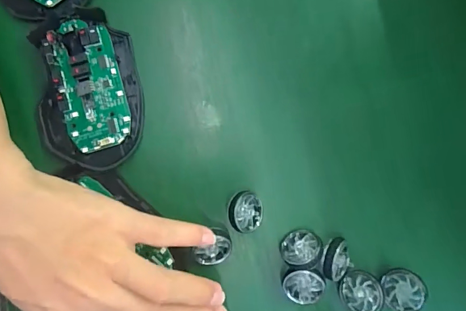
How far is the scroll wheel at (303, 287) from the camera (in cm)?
23.4
